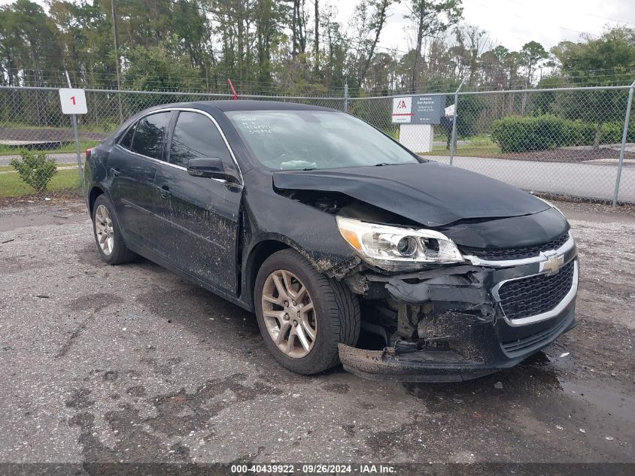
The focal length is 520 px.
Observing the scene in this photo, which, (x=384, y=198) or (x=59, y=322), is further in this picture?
(x=59, y=322)

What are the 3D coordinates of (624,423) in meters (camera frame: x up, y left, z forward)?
(-1.01, -1.66, 2.82)

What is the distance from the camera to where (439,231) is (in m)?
2.77

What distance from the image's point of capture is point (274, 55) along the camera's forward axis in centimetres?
3747

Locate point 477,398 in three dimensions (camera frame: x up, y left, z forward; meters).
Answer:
(-0.95, -0.94, 3.06)

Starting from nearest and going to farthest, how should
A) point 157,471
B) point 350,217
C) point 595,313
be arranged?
point 157,471
point 350,217
point 595,313

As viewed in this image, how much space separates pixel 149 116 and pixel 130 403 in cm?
292

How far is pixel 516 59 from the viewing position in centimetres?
4923

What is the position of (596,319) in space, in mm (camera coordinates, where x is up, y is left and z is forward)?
(-668, -2270, 4244)

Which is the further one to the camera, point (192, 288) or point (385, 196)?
point (192, 288)

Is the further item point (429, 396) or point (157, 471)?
point (429, 396)

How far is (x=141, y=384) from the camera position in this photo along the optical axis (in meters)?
3.18

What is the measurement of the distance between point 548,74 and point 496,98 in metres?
8.32

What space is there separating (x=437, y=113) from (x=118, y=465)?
52.0 ft

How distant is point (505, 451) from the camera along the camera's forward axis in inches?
101

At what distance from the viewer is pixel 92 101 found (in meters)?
14.1

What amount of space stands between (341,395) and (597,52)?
27410mm

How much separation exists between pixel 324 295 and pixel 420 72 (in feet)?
133

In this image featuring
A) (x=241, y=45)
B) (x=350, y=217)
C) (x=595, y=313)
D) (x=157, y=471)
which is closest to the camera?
(x=157, y=471)

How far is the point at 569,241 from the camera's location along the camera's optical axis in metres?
3.31

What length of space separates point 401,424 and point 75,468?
1.61 metres

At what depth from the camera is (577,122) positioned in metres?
19.3

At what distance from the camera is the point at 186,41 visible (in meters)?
41.5
